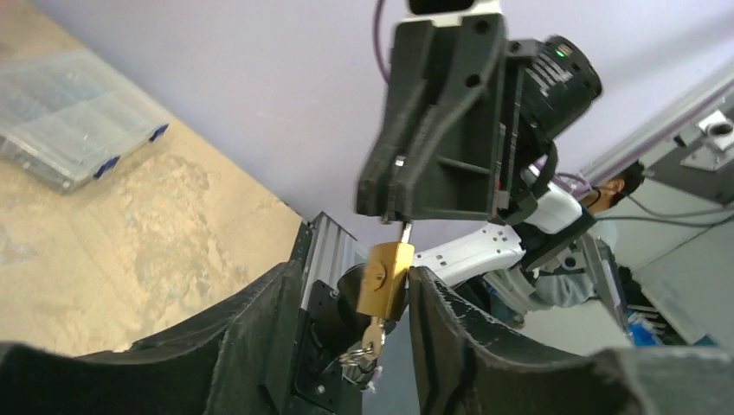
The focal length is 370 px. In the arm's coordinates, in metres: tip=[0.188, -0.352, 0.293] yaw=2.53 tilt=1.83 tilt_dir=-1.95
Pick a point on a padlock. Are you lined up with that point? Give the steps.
Padlock: at (387, 278)
Where the gripper would land if it went straight down: (352, 271)
Gap right in the picture ≈ 0.013 m
Gap up in the picture ≈ 0.001 m
Picture right, in the arm's axes = (cos(yaw), sin(yaw)) = (cos(2.53), sin(2.53)) = (-0.819, 0.574)
Picture up, in the arm's axes = (-sin(yaw), cos(yaw)) = (-0.574, -0.819)
Move = gap right · picture right + gap up · picture up = 0.013 · (-0.819, 0.574) + 0.001 · (-0.574, -0.819) = (-0.011, 0.007) m
New position = tip + move = (0.188, -0.352) + (-0.011, 0.007) = (0.177, -0.345) m
Distance to move = √((-0.011)² + 0.007²) = 0.013 m
Lined up (within 0.02 m)? 0.013 < 0.02, so yes
